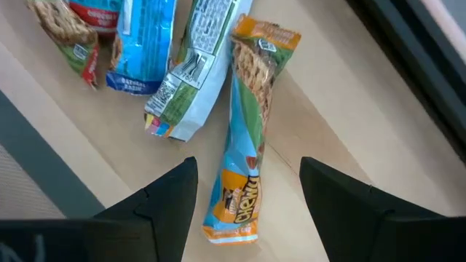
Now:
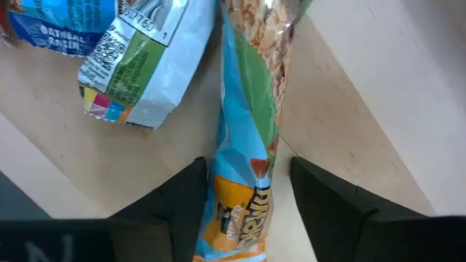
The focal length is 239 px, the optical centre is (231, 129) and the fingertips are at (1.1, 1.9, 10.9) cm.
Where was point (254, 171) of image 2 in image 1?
[248, 165]
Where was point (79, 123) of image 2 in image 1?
[136, 139]
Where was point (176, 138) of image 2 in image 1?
[199, 149]
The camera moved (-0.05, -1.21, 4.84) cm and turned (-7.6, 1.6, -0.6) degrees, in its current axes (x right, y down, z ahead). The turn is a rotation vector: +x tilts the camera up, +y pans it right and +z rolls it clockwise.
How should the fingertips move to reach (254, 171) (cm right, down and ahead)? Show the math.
In image 1: (248, 165)
Lens distortion: small
Without the rotation = (248, 165) rotated by (7.6, -1.6, 0.6) degrees = (241, 133)
Disparity in y = 133 - 171 = -38 px
Pixels from centre = 133 - 129 = 4 px
Depth = (focal length · move down - pixels from centre · move ahead) / disparity = (239 · (-1.21) - 4 · 4.84) / (-38) = (-289.19 - 19.36) / (-38) = -308.55 / (-38) = 8.1 cm
Right of the camera = (x - centre x) · depth / focal length = (254 - 231) · 8.1 / 239 = 0.8 cm
Down from the camera = (y - centre y) · depth / focal length = (171 - 129) · 8.1 / 239 = 1.4 cm
From the fingertips = (right, down, depth) - fingertips = (0.8, 1.4, 8.1) - (1.1, 1.9, 10.9) = (-0.3, -0.5, -2.8) cm
Is that point where the fingertips would close? maybe
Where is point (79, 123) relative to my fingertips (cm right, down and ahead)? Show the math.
In image 1: (136, 139)
Lens distortion: small
Without the rotation = (136, 139) rotated by (7.6, -1.6, 0.6) degrees = (128, 106)
Disparity in x = 128 - 79 = 49 px
Pixels from centre = 128 - 231 = -103 px
Depth = (focal length · move right - pixels from centre · move ahead) / disparity = (239 · (-0.05) - (-103) · 4.84) / 49 = (-11.95 - (-498.52)) / 49 = 486.57 / 49 = 9.9 cm
Right of the camera = (x - centre x) · depth / focal length = (79 - 231) · 9.9 / 239 = -6.3 cm
Down from the camera = (y - centre y) · depth / focal length = (123 - 129) · 9.9 / 239 = -0.2 cm
From the fingertips = (right, down, depth) - fingertips = (-6.3, -0.2, 9.9) - (1.1, 1.9, 10.9) = (-7.4, -2.1, -1.0) cm
Is that point where the fingertips would close? no
